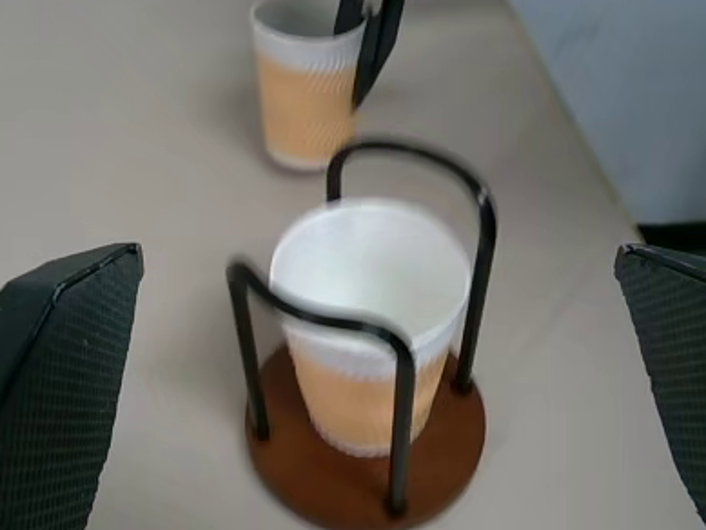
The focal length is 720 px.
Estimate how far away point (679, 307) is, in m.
0.09
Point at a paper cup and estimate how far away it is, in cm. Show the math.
Pixel: (305, 62)
Opposite edges: (260, 85), (354, 75)
Span in the image = √((354 - 260)² + (85 - 75)²) = 95 px
Actual span ≈ 5.3 cm
Distance from the camera = focal length × actual span / span in the image = 720 × 5.3 / 95 = 40.2 cm
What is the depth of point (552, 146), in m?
0.44
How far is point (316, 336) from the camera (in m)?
0.23
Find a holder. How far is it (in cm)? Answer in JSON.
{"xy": [309, 467], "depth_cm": 29.2}
